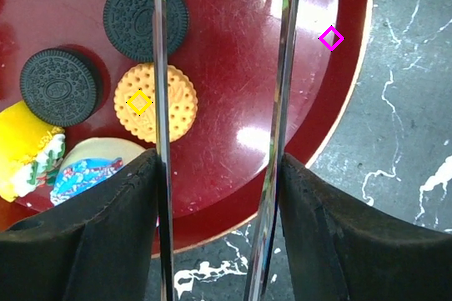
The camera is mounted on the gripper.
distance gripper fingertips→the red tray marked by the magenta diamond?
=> 10.1 centimeters from the fingertips.
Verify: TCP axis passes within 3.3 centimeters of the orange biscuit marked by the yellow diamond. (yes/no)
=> no
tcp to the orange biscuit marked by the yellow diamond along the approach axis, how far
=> 5.6 centimeters from the fingertips.
